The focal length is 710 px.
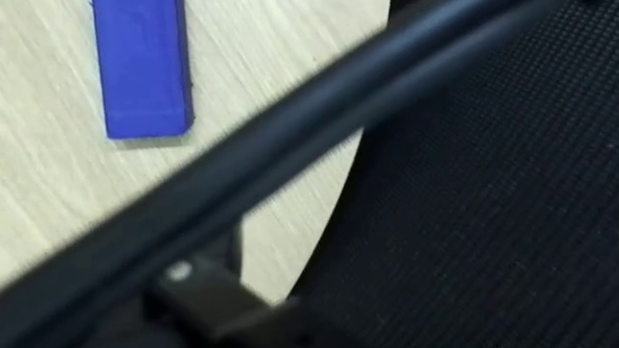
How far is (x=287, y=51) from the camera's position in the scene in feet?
1.44

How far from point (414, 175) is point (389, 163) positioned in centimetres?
2.9

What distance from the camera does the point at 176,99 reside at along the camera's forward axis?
41.8 cm

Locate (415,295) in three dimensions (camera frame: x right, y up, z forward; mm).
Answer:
(60, -69, 412)

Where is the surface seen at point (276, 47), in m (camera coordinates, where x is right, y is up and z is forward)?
(-0.021, 0.079, 0.438)

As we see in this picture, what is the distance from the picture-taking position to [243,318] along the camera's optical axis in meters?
0.10

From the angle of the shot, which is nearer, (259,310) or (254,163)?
(254,163)

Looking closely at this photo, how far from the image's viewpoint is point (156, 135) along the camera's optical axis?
42.6cm

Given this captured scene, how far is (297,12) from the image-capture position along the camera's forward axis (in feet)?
1.42

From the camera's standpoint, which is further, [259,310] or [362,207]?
[362,207]

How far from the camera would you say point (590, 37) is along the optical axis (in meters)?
0.39

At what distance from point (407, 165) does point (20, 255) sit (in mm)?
256

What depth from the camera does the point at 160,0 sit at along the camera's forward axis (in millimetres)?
403

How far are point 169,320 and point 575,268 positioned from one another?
0.903 ft

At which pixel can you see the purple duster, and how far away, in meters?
(140,30), 0.408 meters

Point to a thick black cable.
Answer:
(302, 121)

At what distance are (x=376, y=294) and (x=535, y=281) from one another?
4.15 inches

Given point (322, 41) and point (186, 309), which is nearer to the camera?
point (186, 309)

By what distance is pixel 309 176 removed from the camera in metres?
0.46
